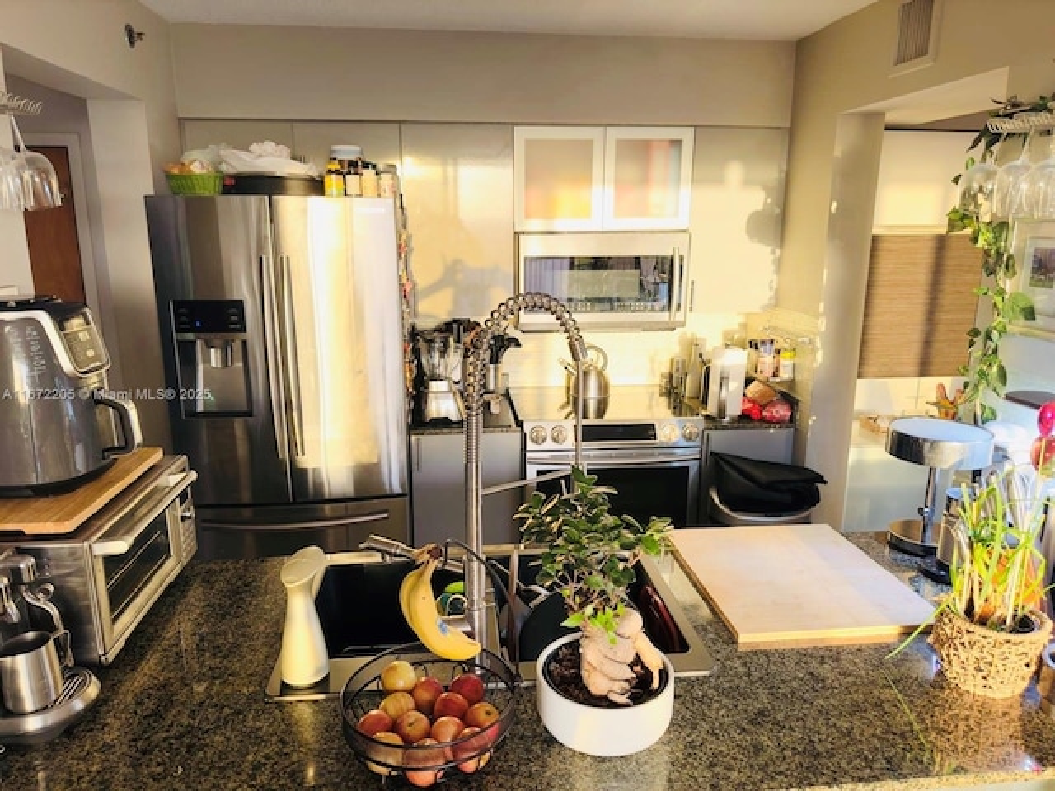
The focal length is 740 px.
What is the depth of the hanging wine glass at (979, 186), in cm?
178.4
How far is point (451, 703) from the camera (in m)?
1.104
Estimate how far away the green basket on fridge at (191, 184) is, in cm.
267.9
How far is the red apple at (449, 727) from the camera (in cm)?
105.9
